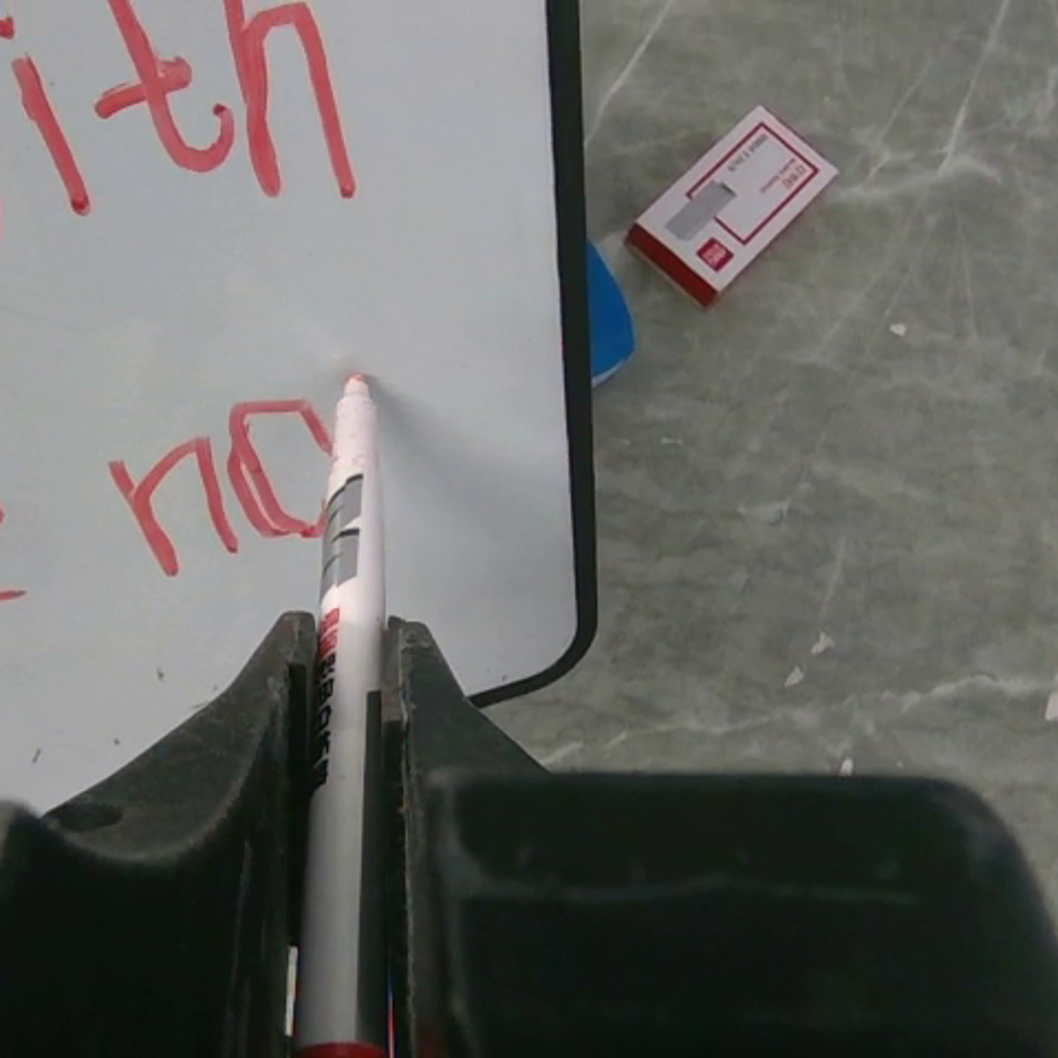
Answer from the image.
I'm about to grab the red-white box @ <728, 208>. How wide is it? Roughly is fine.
4 cm
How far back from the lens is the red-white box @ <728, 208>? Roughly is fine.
32 cm
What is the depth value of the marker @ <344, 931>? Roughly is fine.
10 cm
